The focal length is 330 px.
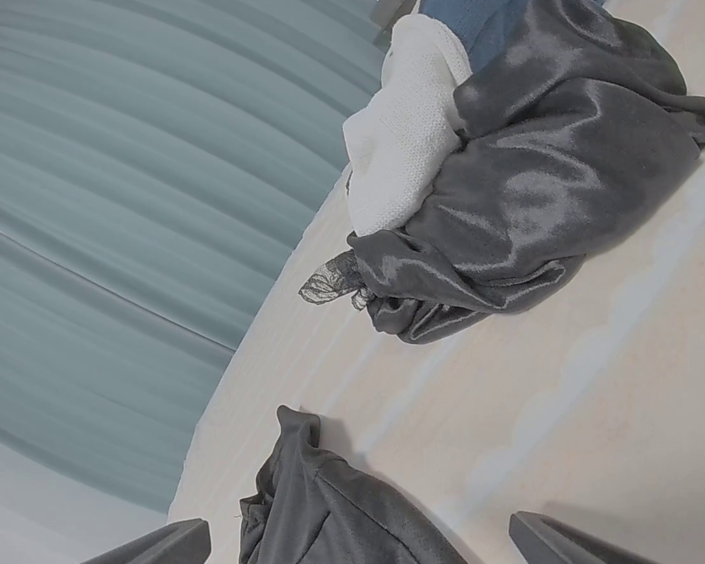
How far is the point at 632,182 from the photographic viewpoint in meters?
0.10

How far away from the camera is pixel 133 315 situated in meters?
1.44

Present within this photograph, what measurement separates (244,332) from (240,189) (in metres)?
0.67

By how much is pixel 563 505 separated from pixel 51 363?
2.20m

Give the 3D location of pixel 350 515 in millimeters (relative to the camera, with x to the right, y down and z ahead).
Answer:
(-1, 110, 131)

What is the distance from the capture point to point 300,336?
46.6cm

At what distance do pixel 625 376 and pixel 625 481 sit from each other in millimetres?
35

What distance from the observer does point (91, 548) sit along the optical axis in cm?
135.7

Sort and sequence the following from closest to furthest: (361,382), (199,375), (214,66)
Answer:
(361,382), (214,66), (199,375)

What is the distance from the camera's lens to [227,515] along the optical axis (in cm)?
34.3

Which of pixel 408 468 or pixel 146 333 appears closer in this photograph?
pixel 408 468

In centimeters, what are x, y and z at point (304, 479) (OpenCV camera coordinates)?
(-3.5, 13.9, 20.5)

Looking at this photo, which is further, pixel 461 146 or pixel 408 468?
pixel 461 146

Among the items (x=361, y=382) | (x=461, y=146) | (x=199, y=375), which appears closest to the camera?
(x=461, y=146)

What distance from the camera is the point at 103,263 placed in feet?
4.38

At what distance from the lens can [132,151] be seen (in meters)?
1.23

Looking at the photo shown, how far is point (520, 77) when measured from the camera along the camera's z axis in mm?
130

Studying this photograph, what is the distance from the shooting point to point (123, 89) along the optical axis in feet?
3.72

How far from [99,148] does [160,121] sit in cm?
29.5

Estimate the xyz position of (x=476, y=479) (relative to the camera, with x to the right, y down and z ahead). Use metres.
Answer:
(0.051, 0.078, 0.113)

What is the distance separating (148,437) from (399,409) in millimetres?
2121

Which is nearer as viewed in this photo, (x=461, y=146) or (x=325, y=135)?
(x=461, y=146)

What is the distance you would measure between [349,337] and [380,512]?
18.8 cm
